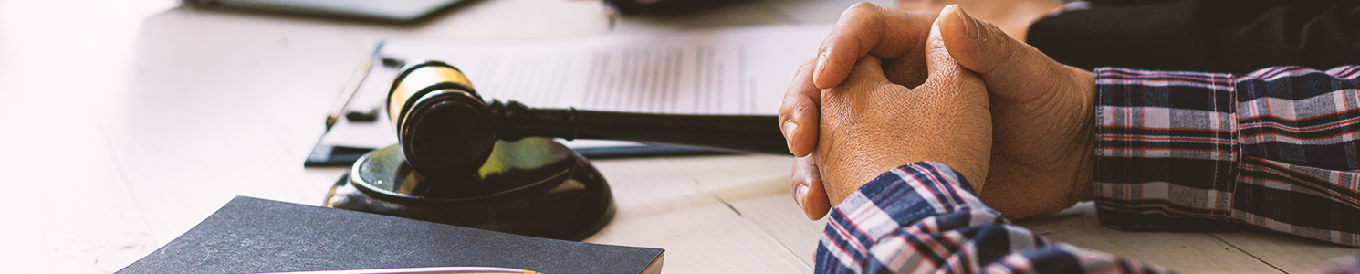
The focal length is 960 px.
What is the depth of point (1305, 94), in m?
0.399
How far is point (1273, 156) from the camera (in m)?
0.397
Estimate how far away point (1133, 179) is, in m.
0.416
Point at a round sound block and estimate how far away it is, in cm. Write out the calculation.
Location: (490, 193)
Edges: (332, 187), (612, 195)
Size in pixels = √((612 - 332)² + (195 - 187)²) = 280 px
Physical size ≈ 12.0 cm
Distance from the camera = focal length · physical size / size in pixels = 960 · 12.0 / 280 = 41.1 cm
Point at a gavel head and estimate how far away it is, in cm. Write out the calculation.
Location: (441, 121)
Edges: (408, 67), (472, 174)
Size in pixels = √((472 - 408)² + (174 - 67)²) = 125 px
Physical size ≈ 5.2 cm
Distance from the camera = focal length · physical size / size in pixels = 960 · 5.2 / 125 = 39.9 cm
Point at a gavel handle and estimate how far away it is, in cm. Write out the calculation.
Location: (645, 129)
Edges: (496, 115), (783, 139)
Size in pixels = √((783 - 496)² + (139 - 115)²) = 288 px
Physical size ≈ 13.2 cm
Distance from the camera = focal length · physical size / size in pixels = 960 · 13.2 / 288 = 44.0 cm
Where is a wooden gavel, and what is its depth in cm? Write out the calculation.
Location: (477, 124)
Edges: (388, 113), (782, 135)
Size in pixels = √((782 - 388)² + (135 - 113)²) = 395 px
Physical size ≈ 16.9 cm
Distance from the camera = focal length · physical size / size in pixels = 960 · 16.9 / 395 = 41.1 cm
